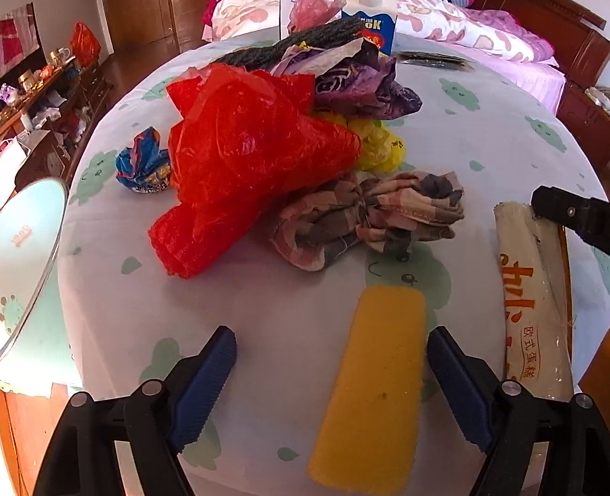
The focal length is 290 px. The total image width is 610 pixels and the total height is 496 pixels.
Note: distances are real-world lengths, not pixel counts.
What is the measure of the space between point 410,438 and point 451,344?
0.038 m

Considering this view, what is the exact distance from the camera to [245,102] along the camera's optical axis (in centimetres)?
7.6

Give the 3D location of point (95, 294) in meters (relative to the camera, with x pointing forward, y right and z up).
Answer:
(0.133, -0.124, -0.026)

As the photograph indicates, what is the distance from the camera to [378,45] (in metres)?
0.304

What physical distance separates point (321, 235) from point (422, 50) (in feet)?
1.321

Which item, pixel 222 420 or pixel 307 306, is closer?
pixel 222 420

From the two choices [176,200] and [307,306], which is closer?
[307,306]

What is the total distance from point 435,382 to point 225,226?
0.112 meters

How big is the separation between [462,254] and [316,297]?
8.7cm

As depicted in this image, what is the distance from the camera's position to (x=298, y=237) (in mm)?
136

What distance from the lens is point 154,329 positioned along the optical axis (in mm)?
123

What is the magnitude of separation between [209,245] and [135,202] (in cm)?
9.9

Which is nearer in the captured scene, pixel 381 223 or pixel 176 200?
pixel 381 223

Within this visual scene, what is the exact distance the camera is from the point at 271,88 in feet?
0.277

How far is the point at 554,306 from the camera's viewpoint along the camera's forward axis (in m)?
0.102

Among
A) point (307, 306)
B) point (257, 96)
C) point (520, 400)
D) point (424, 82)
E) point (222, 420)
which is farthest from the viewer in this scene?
point (424, 82)

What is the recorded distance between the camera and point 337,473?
7.2 centimetres

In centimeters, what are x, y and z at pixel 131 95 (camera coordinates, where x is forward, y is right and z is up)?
(26.8, -21.8, 18.7)

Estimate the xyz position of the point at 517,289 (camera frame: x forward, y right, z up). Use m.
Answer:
(0.121, 0.113, -0.022)

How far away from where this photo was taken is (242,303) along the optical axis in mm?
131

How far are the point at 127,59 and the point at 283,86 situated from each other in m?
3.699

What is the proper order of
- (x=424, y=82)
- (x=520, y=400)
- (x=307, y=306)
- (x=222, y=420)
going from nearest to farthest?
(x=520, y=400) < (x=222, y=420) < (x=307, y=306) < (x=424, y=82)

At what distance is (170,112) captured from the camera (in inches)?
9.24
